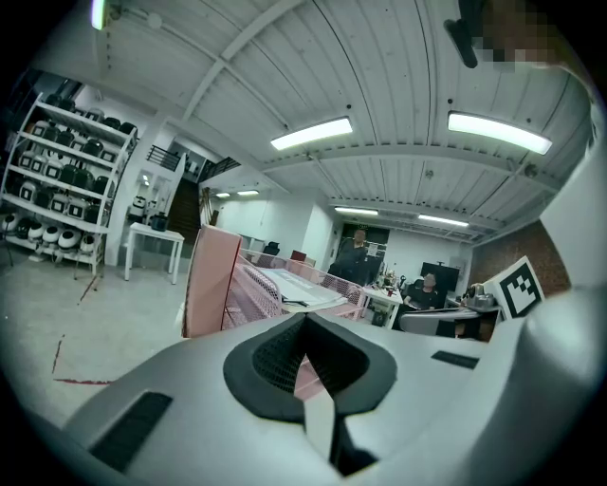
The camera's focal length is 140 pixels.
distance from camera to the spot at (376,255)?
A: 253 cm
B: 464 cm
B
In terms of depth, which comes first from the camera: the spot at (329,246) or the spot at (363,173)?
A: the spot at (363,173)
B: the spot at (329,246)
A
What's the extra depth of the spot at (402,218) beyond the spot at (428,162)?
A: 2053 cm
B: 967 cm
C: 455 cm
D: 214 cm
D
